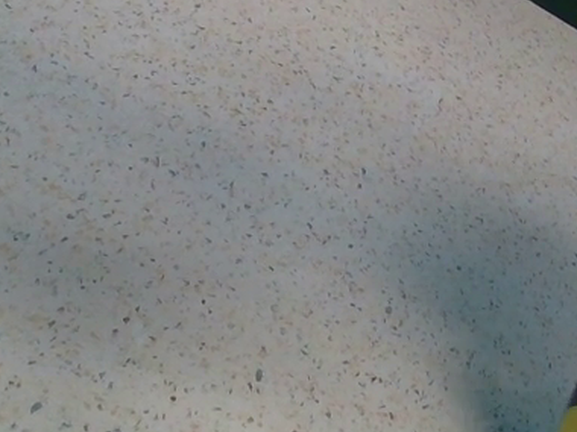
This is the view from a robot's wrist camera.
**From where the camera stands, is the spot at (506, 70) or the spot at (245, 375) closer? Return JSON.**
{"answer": "spot at (245, 375)"}

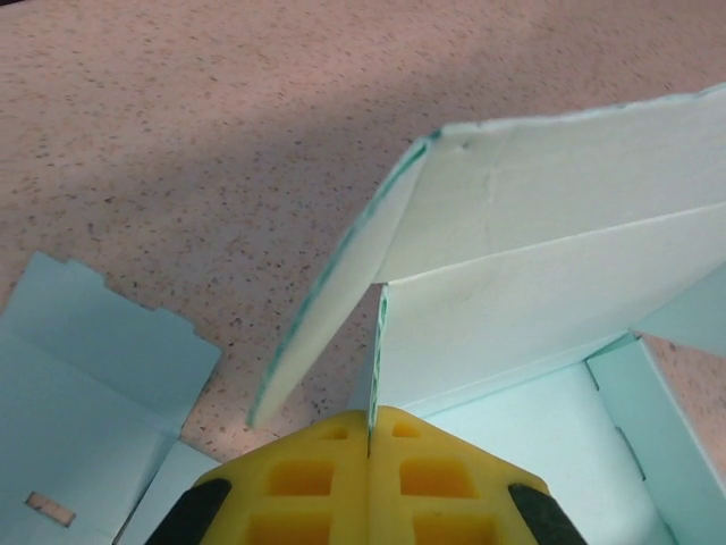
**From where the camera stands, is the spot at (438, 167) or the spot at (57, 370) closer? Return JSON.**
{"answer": "spot at (438, 167)"}

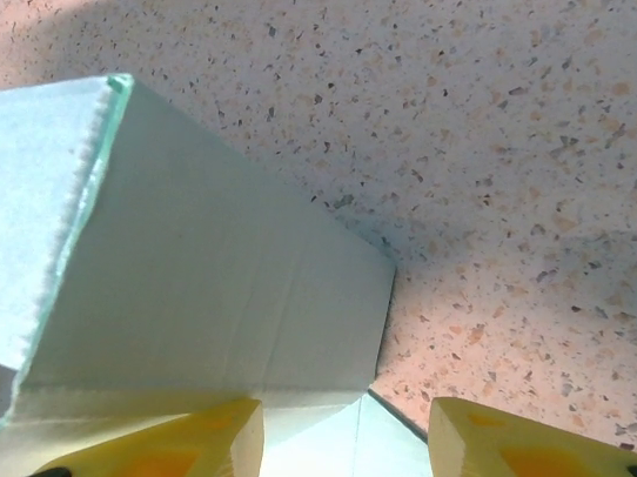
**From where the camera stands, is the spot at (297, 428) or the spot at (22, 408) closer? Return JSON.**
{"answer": "spot at (22, 408)"}

